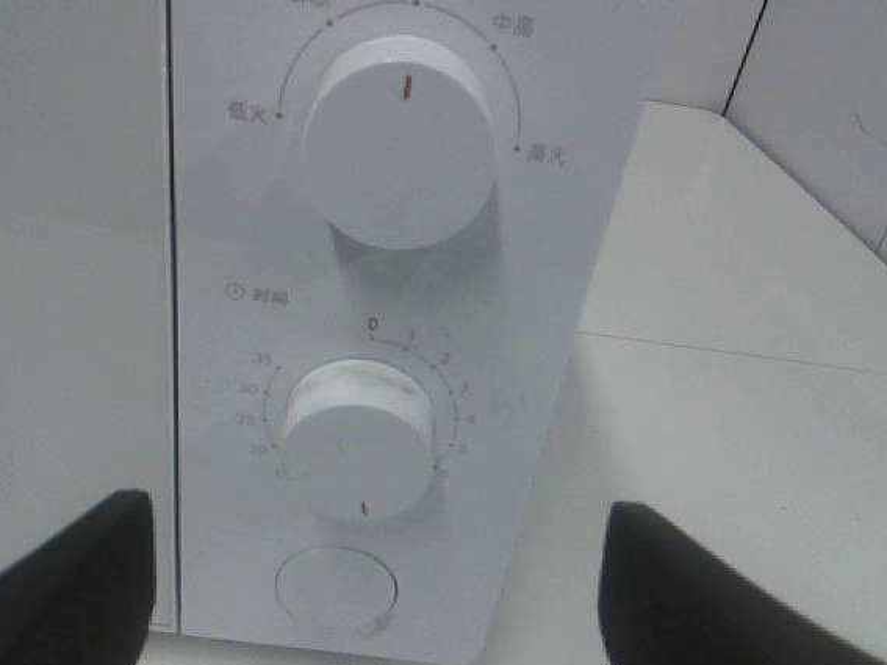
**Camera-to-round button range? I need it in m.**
0.224 m

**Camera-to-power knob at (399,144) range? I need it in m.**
0.141 m

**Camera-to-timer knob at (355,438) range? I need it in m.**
0.176 m

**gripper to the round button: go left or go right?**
left

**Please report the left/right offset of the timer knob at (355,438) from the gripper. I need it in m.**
0.006 m to the left

